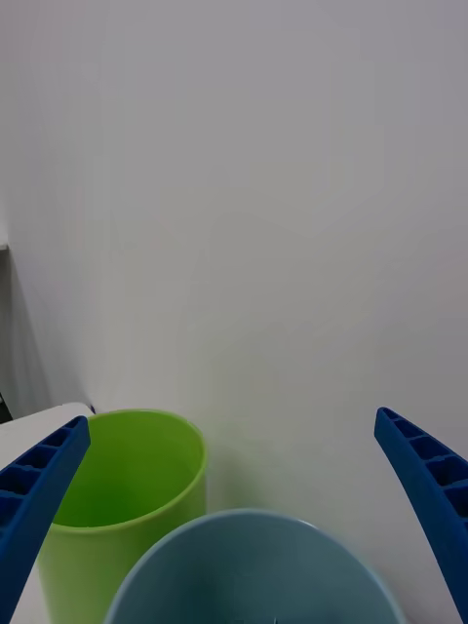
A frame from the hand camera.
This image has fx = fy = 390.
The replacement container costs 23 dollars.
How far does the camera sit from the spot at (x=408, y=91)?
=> The spot at (x=408, y=91) sits about 246mm away.
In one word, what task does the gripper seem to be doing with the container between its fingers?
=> Grasping
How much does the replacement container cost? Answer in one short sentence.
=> It costs 23 dollars.
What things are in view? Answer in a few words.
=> Two round containers, gripper fingers, pale wall
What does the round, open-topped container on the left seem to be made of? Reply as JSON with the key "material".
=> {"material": "plastic"}
